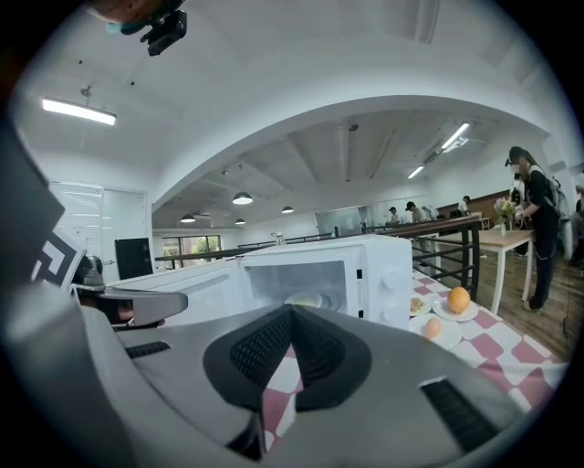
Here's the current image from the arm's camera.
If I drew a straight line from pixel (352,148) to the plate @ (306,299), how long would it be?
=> About 3.86 m.
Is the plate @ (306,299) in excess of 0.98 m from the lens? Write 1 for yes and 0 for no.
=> 0
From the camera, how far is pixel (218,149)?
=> About 1.35 m.
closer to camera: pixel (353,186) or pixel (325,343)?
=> Pixel (325,343).
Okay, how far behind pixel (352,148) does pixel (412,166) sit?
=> About 0.50 m.
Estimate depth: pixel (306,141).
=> About 2.74 m.
